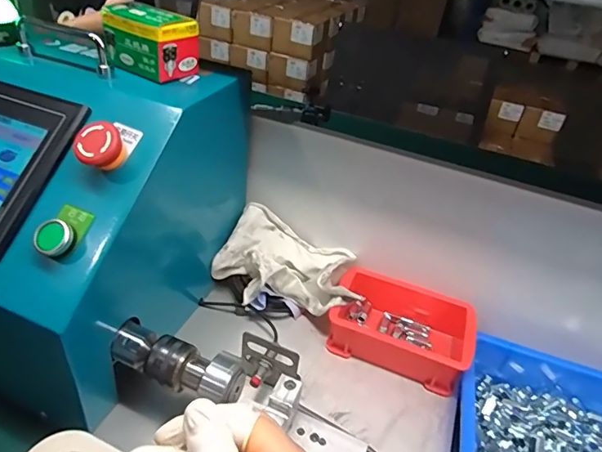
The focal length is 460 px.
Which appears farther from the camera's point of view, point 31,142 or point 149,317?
point 149,317

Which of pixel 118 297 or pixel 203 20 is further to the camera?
pixel 203 20

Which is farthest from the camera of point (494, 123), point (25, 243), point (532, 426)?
point (494, 123)

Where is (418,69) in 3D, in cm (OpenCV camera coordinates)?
(55.8, -74.8, 217.7)

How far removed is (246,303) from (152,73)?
0.27 metres

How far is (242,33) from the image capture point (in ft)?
6.86

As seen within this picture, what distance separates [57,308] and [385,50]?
83.64 inches

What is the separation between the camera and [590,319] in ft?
1.84

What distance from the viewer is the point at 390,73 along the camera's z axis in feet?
7.23

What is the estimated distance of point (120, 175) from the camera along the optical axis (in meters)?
0.37

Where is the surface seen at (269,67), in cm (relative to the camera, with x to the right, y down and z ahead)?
(-15.0, -76.1, 217.2)

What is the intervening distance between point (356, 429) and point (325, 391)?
4.9 centimetres

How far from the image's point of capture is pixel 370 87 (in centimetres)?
222.8

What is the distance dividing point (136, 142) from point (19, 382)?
394mm

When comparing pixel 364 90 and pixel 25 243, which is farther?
pixel 364 90

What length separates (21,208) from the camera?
36.9 centimetres

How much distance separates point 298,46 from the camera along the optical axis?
2.05 m

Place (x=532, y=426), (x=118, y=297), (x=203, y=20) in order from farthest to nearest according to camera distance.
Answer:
(x=203, y=20)
(x=118, y=297)
(x=532, y=426)

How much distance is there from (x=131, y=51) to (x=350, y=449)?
0.41 m

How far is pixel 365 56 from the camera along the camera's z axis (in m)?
2.19

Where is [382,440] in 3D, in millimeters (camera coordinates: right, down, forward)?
(77, 204, 446)

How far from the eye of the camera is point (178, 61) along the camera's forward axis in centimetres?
42.7

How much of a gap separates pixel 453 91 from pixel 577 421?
6.222 feet
